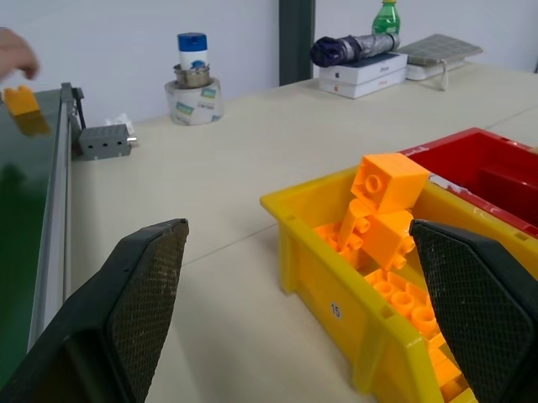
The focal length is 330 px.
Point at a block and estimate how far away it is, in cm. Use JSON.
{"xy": [389, 182], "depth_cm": 21.7}
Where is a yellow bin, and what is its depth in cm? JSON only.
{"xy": [385, 350], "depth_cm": 15.7}
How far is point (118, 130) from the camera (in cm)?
46.6
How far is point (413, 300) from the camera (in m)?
0.20
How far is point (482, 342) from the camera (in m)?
0.07
